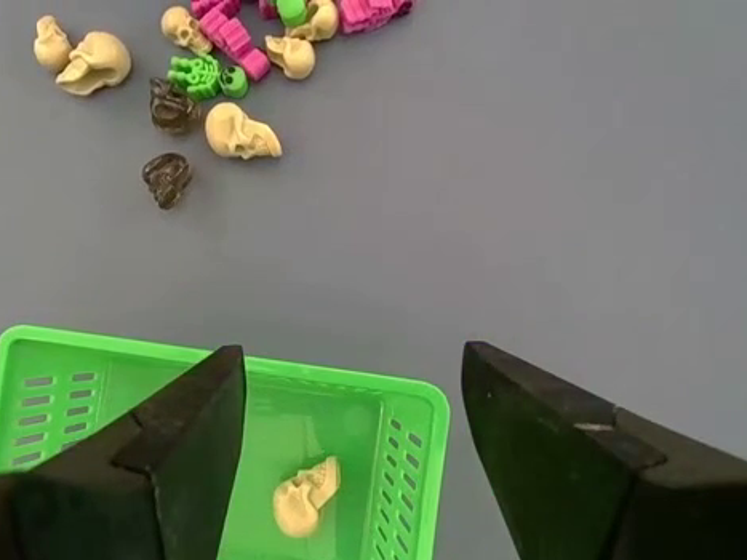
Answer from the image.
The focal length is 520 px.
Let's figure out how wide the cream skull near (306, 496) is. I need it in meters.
0.018 m
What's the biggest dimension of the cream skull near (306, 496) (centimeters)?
3.0 cm
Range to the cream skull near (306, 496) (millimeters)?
199 mm
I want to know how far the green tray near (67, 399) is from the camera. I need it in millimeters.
207 mm
